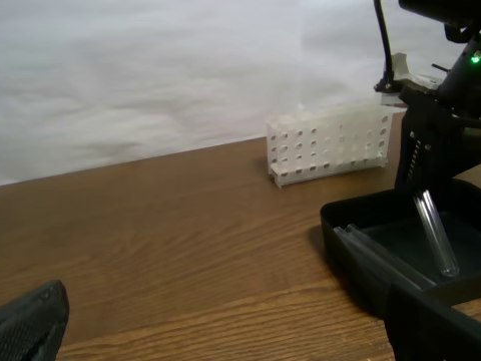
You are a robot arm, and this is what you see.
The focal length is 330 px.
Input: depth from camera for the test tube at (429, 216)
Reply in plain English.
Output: Its depth is about 31.7 cm.
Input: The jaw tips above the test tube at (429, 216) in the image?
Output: No.
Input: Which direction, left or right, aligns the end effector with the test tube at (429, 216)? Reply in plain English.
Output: Easy: right.
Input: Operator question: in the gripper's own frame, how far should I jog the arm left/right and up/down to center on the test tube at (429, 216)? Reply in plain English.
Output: It's 18.9 cm right and 9.8 cm down in the gripper's frame.
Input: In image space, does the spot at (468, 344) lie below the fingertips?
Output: Yes.
